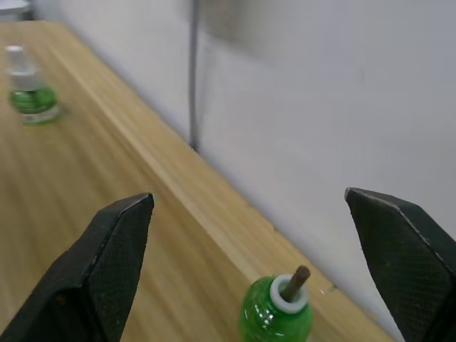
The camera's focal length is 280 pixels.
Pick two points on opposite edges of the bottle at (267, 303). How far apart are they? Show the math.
Physical span ≈ 4.3 cm
Endpoints: (243, 303), (310, 303)
Apparent span = 310 − 243 = 67 px
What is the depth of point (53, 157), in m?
0.285
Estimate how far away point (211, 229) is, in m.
0.252
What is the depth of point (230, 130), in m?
0.285
